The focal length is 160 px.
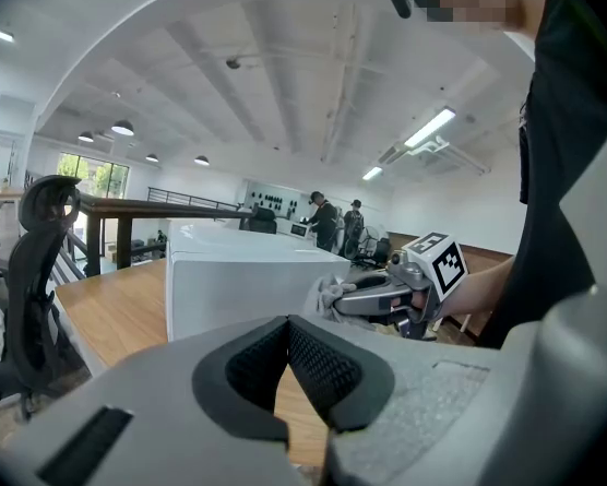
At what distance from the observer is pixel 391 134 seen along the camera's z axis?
3.167 m

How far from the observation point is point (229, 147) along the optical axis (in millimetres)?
5043

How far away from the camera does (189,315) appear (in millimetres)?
205

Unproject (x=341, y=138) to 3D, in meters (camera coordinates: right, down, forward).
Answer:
(1.059, -2.802, 3.958)

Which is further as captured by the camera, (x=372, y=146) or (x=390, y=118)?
(x=372, y=146)

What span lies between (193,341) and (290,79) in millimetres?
3740

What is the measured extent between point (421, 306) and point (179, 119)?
641.3cm

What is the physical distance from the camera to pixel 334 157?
512.0cm

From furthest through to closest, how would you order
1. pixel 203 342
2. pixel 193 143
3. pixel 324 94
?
pixel 193 143 → pixel 324 94 → pixel 203 342

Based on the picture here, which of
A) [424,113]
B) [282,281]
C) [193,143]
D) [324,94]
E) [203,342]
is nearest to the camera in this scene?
[203,342]

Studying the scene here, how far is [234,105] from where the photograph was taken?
3.141 meters

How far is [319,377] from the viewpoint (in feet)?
0.246

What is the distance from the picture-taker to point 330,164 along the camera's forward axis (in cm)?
518.1

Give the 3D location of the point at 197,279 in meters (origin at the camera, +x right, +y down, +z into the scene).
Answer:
(-0.146, 0.052, 0.202)

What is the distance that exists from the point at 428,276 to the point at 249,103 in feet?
15.482

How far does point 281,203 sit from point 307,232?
2.825 m

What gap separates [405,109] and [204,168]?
242.07 inches

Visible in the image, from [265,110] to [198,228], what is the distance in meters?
4.483

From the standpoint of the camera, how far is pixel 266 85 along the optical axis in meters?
2.464

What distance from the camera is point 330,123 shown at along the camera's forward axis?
10.927ft

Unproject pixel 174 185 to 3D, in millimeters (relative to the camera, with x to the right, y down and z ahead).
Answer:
(-4816, -2139, 4927)

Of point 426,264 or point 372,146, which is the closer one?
point 426,264

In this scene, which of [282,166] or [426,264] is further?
[282,166]
